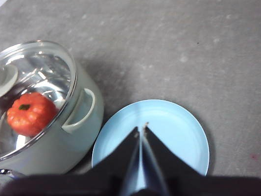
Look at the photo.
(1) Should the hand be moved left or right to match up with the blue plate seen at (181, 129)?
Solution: That's right.
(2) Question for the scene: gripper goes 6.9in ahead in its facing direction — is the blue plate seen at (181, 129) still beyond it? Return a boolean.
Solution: true
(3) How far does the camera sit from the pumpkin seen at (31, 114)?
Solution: 14.7in, roughly.
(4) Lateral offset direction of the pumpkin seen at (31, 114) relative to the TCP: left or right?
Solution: Left, that's it.
